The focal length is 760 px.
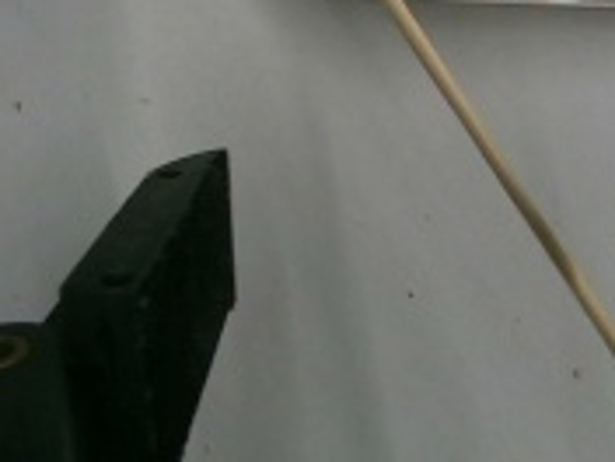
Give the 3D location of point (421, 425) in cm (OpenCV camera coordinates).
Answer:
(2.2, 3.7, 14.8)

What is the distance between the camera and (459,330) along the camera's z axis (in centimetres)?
15.6

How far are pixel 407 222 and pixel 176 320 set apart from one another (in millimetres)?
88

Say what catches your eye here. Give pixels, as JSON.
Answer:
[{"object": "skewer", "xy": [501, 169]}]

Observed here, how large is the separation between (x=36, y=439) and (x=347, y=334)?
0.093 m

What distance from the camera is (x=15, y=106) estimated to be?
0.123 metres

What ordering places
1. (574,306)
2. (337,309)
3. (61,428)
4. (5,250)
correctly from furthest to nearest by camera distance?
(574,306) → (337,309) → (5,250) → (61,428)

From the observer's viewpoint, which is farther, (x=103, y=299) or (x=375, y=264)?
(x=375, y=264)

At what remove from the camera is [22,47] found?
125 mm

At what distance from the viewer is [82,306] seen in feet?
0.211

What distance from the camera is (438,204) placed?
6.23 inches

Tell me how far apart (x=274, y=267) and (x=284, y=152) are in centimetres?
2.2

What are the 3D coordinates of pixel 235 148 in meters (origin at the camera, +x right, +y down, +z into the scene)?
(-0.013, -0.015, 0.139)

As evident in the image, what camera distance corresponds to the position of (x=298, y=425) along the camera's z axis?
0.449 ft

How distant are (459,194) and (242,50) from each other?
0.181ft

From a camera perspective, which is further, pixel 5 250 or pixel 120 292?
pixel 5 250

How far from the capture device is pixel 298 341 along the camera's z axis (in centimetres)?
14.0

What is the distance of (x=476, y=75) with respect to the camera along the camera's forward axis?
169mm
